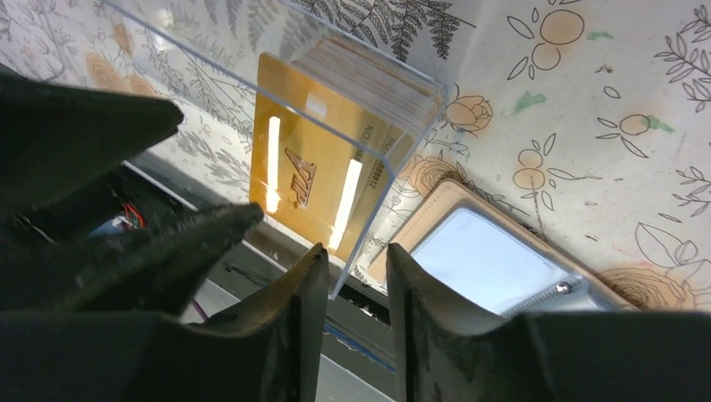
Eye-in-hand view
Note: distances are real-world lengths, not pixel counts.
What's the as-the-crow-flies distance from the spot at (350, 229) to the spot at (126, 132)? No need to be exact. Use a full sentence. The actual distance between the spot at (350, 229) and the spot at (126, 132) is close to 4 inches.
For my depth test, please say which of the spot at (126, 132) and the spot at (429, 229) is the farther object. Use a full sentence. When the spot at (126, 132) and the spot at (429, 229) are compared by camera distance, the farther is the spot at (429, 229).
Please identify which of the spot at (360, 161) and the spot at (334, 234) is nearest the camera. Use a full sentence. In the comparison between the spot at (360, 161) and the spot at (334, 234), the closer to the camera is the spot at (360, 161).
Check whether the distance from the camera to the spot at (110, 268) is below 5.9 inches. yes
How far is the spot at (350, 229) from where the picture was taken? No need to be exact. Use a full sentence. The distance from the camera to the spot at (350, 229) is 6 inches.
